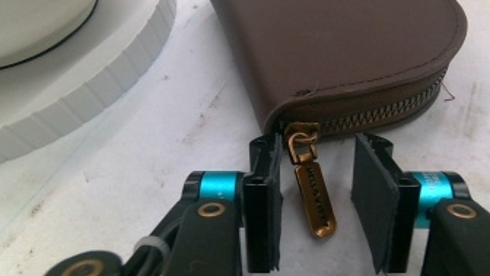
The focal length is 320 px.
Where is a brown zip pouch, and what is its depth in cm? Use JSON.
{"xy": [344, 47], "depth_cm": 10.7}
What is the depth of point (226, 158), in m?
0.12
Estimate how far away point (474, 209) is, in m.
0.07
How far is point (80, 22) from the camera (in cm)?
13.8
